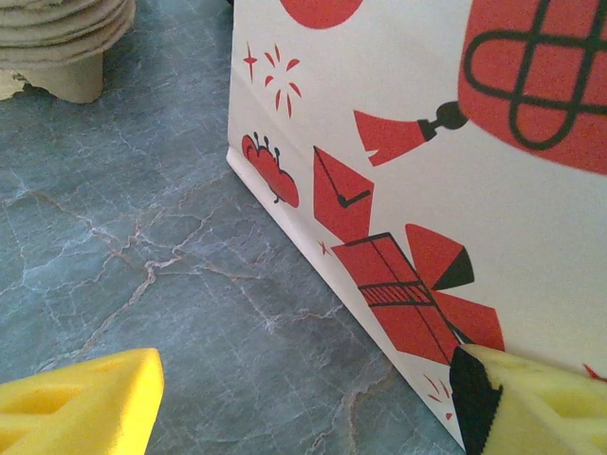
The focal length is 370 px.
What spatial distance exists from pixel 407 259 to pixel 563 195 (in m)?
0.045

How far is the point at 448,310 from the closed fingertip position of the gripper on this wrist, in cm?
4.1

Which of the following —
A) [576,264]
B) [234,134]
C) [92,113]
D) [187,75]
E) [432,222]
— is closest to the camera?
[576,264]

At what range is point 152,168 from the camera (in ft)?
0.570

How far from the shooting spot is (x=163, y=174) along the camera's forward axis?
0.173 metres

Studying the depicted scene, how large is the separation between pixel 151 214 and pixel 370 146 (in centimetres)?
10.7

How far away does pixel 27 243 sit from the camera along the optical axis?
14.8cm

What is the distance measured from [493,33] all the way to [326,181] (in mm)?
64

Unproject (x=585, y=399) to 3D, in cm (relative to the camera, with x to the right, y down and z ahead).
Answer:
(5.3, 3.1, 6.8)

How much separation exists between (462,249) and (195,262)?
0.351 feet

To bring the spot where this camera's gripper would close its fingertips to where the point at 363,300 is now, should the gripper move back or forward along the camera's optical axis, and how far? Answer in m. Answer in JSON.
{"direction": "forward", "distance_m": 0.044}

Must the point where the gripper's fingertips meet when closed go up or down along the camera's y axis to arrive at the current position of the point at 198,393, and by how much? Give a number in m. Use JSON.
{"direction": "down", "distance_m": 0.024}

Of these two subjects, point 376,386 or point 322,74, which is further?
point 376,386

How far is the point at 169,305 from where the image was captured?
14.5cm

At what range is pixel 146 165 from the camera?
174 mm

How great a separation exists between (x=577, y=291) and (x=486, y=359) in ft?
0.076

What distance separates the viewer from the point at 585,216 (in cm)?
6.3

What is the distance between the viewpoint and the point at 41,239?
0.490ft

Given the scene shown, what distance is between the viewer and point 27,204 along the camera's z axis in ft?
0.509

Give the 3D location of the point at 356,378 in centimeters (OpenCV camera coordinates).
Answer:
(2.2, 5.8, 14.4)

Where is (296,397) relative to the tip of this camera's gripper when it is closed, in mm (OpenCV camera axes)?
(-2, 28, 44)

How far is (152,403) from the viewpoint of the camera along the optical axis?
9.1 centimetres

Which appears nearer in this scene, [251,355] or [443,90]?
[443,90]

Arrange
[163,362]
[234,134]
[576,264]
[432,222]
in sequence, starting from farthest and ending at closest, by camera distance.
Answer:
[234,134] → [163,362] → [432,222] → [576,264]

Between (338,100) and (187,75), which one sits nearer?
(338,100)

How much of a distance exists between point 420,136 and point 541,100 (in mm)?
25

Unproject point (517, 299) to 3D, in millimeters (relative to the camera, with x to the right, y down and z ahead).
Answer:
(47, 15, 80)
